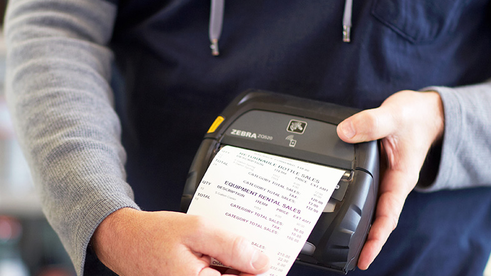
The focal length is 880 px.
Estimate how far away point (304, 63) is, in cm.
87.1
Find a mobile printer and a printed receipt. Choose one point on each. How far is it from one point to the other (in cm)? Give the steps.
Mobile printer: pixel (305, 146), depth ≈ 75.9 cm
Printed receipt: pixel (265, 201), depth ≈ 72.1 cm
Gap across the image ≈ 6.2 cm
Depth gap = 75.9 − 72.1 = 3.8 cm
Straight-line distance = √(gap across the image² + depth gap²) = √(6.2² + 3.8²) = 7.3 cm
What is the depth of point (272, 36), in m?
0.875
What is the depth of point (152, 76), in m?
0.936
